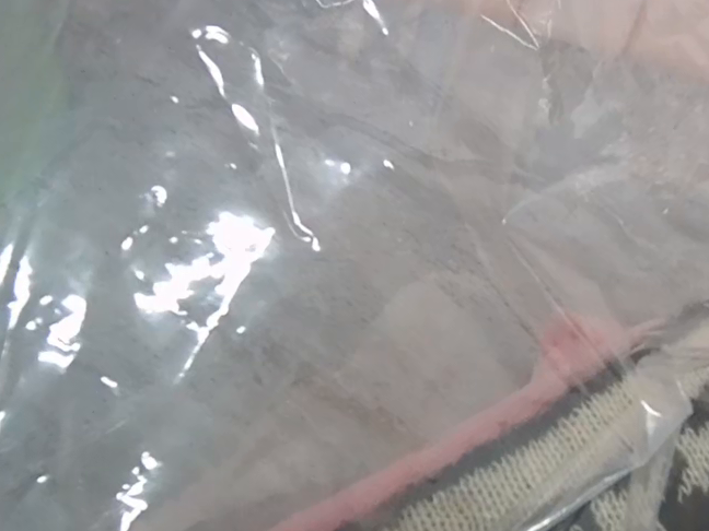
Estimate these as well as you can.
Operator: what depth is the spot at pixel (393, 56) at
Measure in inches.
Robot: 14.0in
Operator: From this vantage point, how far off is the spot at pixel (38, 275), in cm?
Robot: 28.2cm
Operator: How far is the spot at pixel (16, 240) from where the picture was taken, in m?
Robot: 0.289m
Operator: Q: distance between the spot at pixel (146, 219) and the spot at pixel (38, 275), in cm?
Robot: 3.8cm
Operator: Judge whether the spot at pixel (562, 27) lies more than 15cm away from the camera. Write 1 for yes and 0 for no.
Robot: 1
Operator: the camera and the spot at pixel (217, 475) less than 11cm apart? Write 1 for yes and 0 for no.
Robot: 0
